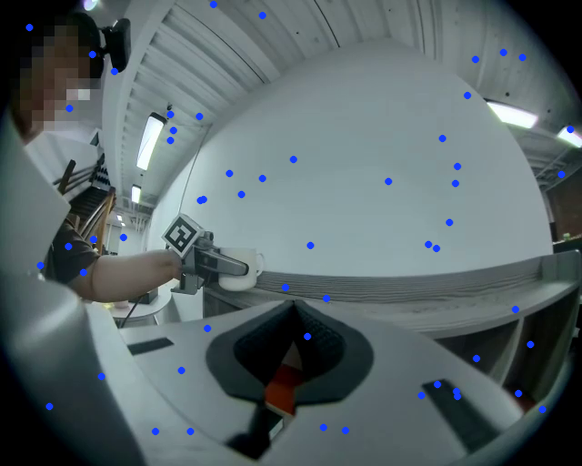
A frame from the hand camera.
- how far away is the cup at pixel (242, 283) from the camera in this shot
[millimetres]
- Roughly 254 millimeters from the viewpoint.
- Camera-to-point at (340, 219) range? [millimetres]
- Somewhere near 345 millimeters.
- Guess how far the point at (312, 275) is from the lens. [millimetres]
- Roughly 352 millimeters from the viewpoint.
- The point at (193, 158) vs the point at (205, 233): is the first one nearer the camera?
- no
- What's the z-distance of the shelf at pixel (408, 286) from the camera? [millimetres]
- Close to 225 millimeters.
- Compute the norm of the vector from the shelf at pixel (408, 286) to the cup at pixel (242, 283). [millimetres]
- Straight line: 343 millimeters.
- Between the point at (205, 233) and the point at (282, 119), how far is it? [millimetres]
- 640 millimeters or so.
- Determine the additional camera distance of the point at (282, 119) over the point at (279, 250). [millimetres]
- by 134 millimeters
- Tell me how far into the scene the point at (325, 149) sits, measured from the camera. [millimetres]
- The point at (325, 149) sits about 404 millimeters away.
